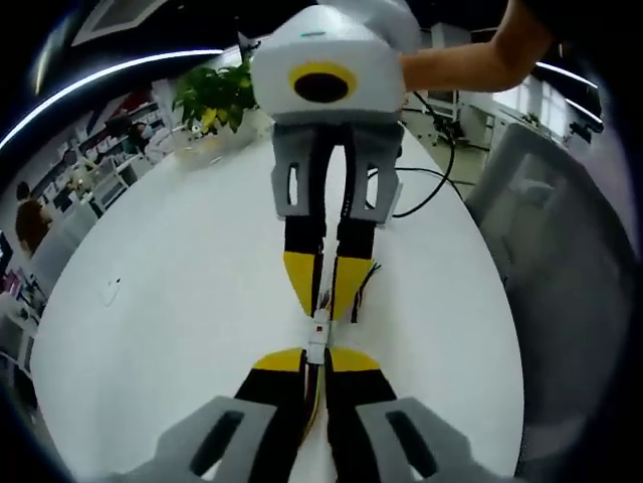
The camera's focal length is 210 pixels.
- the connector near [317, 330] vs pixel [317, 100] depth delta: 1.9 inches
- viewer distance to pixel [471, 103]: 76.8 inches
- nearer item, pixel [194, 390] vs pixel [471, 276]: pixel [194, 390]
